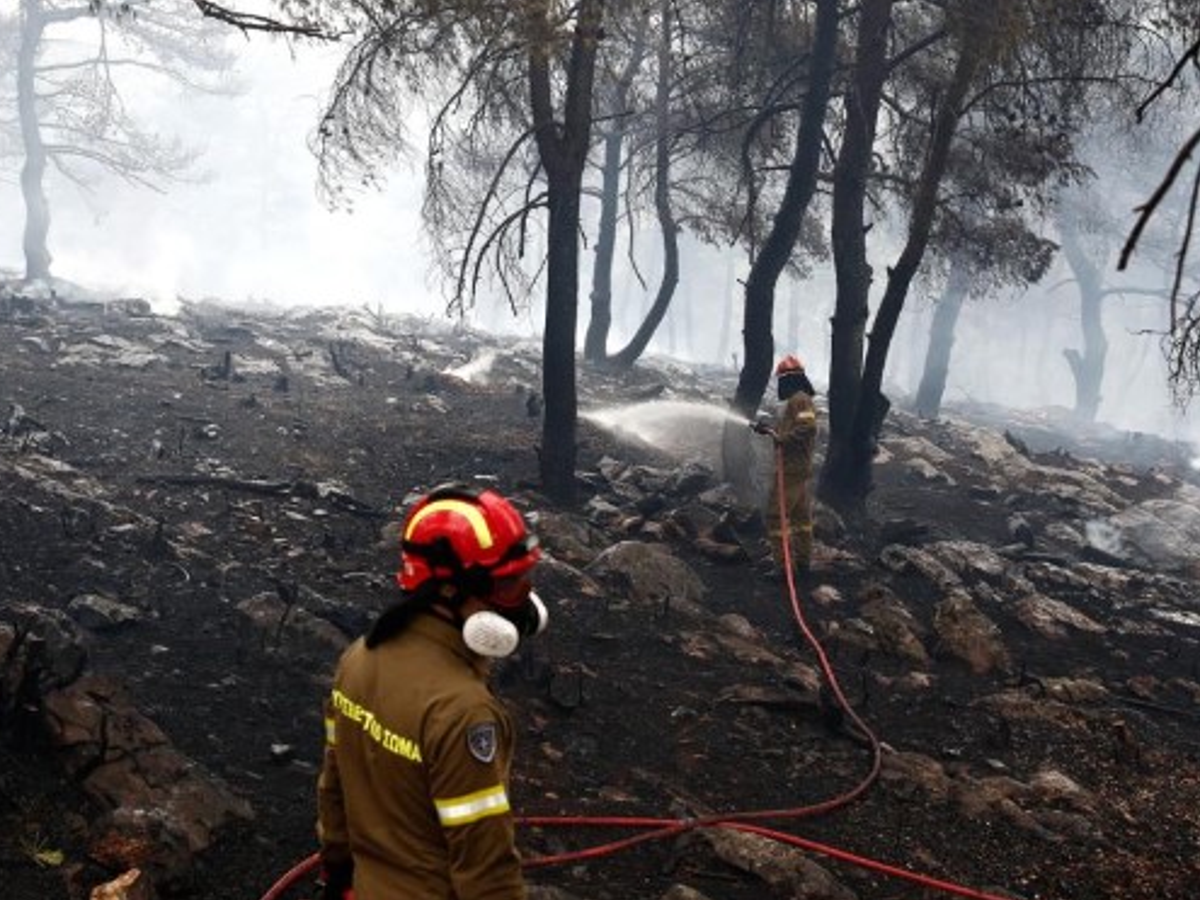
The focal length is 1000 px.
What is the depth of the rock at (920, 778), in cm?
531.2
